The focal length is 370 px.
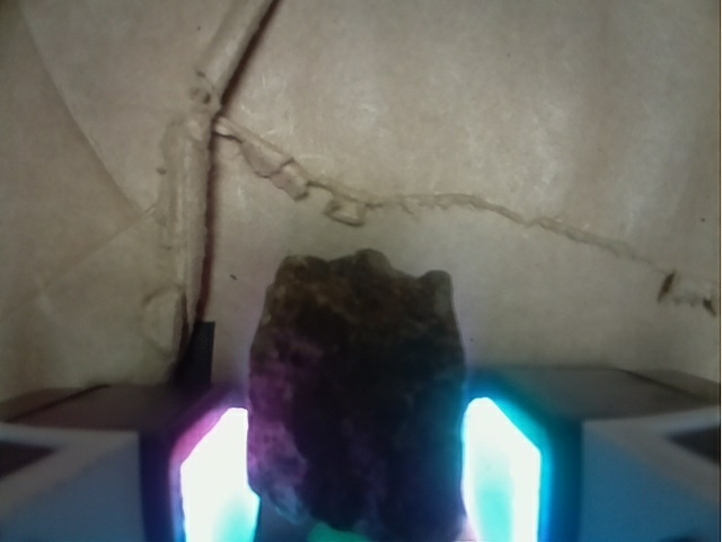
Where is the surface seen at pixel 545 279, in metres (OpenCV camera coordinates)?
(0.038, 0.001, 0.069)

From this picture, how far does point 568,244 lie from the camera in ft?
0.226

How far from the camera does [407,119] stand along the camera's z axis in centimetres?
6.6

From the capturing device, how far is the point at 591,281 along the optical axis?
0.069 meters

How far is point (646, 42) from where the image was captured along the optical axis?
0.063 meters

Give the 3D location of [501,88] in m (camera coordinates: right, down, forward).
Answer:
(0.029, -0.034, 0.065)

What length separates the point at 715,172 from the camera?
0.211 ft

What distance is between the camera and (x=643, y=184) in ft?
0.221

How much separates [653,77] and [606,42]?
1.2cm

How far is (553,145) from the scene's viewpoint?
0.220ft

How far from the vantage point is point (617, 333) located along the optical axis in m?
0.070

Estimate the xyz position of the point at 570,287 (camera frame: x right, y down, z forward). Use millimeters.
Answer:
(43, 2, 69)

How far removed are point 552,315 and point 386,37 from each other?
5.9cm

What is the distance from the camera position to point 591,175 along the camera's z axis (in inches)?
2.66

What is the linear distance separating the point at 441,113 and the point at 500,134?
12 millimetres

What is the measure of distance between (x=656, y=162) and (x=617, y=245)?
0.018 metres

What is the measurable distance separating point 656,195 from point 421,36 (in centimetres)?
5.4
